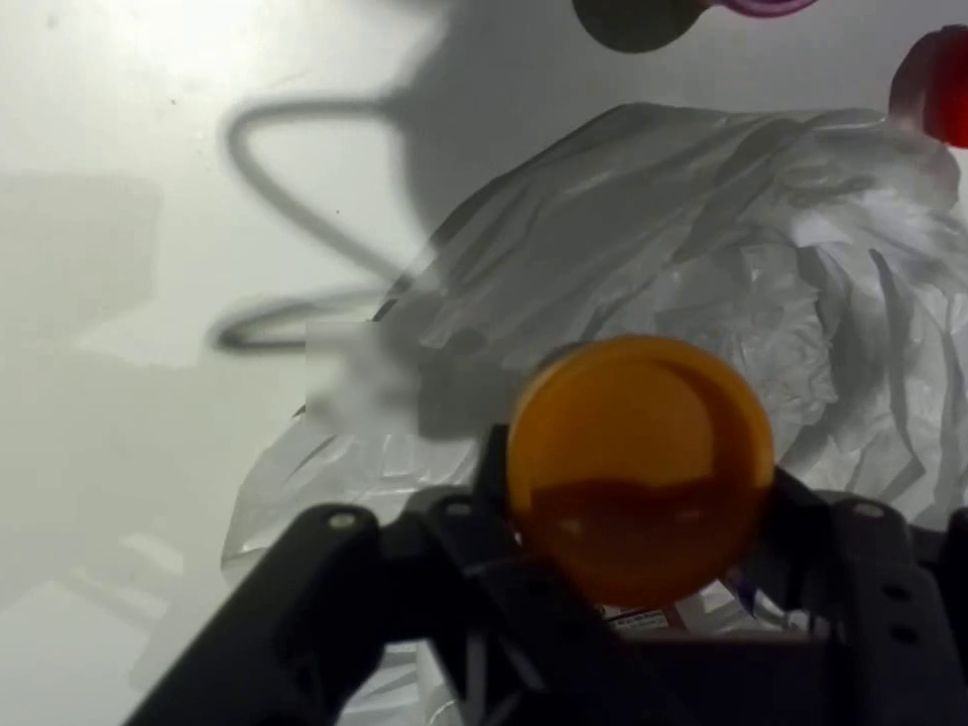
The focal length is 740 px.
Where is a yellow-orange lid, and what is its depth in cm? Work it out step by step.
Position in the image: (640, 475)
Edge pixels: (640, 336), (640, 609)
Size in the image = 609 - 336 = 273 px
Physical size ~ 5.0 cm
Distance from the camera = focal length * physical size / size in the image = 740 * 5.0 / 273 = 13.6 cm
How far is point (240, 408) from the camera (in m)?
0.313
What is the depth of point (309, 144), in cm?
27.7
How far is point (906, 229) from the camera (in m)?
0.266
